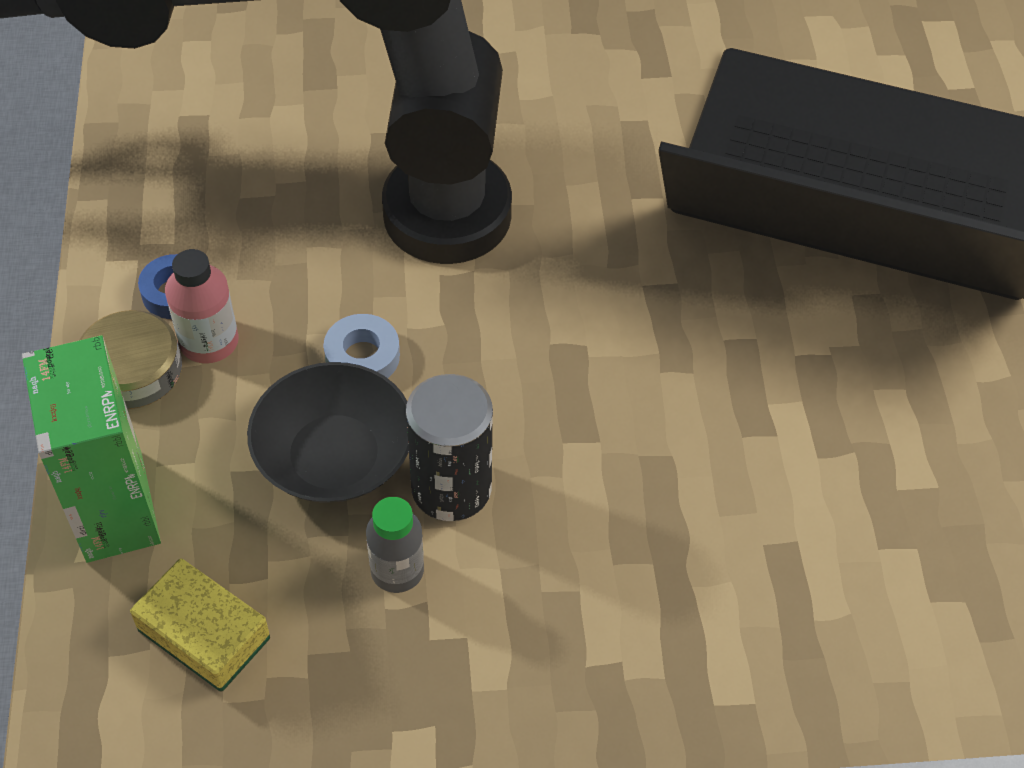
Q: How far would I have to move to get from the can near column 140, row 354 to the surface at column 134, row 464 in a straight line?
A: 0.18m.
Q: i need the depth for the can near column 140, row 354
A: 1.30m.
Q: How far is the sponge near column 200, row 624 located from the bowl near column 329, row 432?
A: 0.21m.
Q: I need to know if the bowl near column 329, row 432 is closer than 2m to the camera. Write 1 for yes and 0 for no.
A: 1
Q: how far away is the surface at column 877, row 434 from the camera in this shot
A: 1.31m.
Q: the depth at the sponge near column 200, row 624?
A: 1.16m.
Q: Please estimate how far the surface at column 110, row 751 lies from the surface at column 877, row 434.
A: 0.67m.
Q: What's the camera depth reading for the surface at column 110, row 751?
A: 1.14m.
